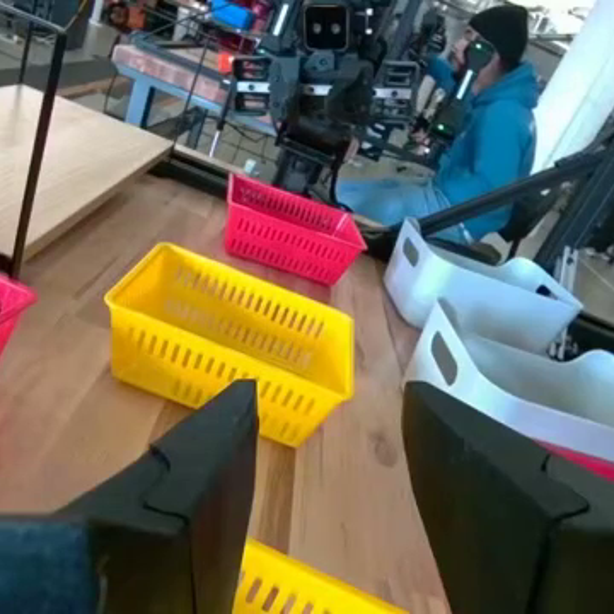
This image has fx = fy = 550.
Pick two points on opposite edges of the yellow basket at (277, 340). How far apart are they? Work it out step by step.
Real span ≈ 15.3 cm
Edges: (107, 296), (351, 392)
Span in the image = √((351 - 107)² + (392 - 296)²) = 262 px
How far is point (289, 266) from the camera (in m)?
0.590
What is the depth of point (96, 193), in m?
0.466
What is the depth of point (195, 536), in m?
0.058
